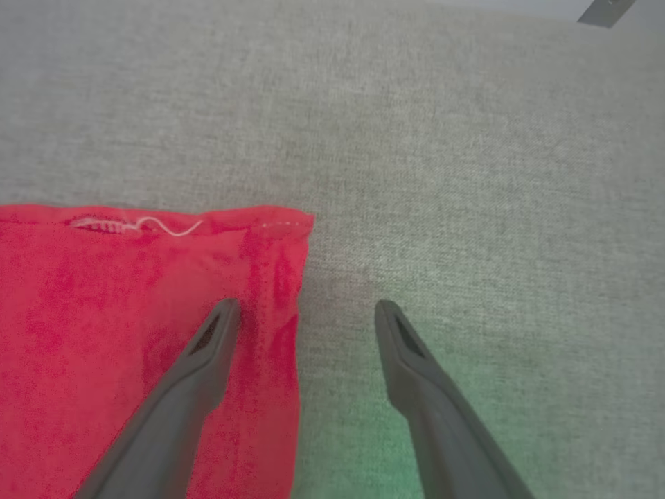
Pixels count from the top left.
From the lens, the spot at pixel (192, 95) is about 13.3 cm away.
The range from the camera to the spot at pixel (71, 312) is 9.9 cm.
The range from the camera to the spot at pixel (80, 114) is 12.4 cm.
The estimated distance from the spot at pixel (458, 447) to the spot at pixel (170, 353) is 8.1 cm.
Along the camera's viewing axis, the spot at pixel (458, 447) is 6.5 cm out.
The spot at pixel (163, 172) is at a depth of 12.0 cm.
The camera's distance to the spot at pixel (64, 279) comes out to 10.1 cm.
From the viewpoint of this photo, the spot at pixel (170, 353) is 9.9 cm away.
